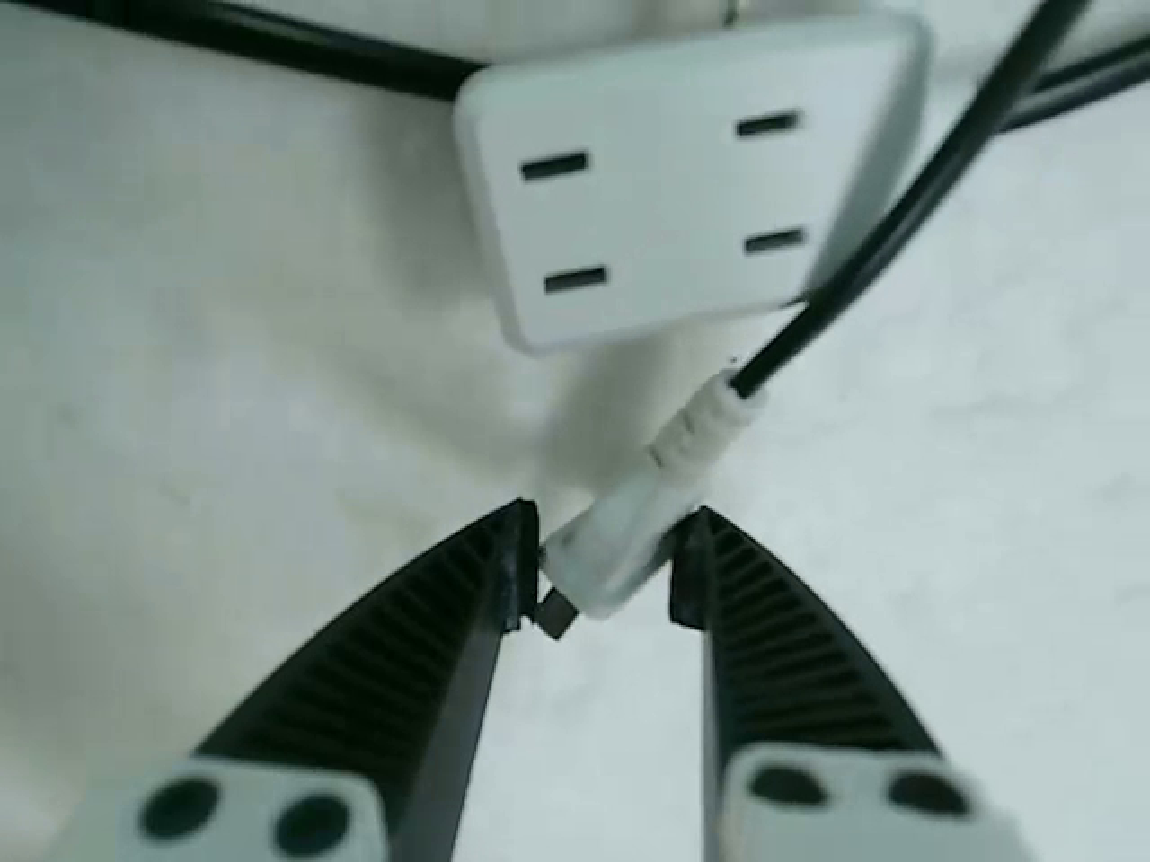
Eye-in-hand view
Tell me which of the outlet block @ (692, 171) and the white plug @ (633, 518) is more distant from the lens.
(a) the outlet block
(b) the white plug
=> (b) the white plug
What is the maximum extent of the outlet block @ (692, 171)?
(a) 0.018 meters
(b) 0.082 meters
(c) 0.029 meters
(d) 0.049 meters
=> (d) 0.049 meters
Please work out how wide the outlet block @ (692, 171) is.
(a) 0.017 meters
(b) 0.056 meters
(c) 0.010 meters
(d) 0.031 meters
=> (d) 0.031 meters
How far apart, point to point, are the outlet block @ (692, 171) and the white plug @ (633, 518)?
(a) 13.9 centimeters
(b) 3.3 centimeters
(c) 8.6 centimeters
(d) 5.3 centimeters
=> (d) 5.3 centimeters
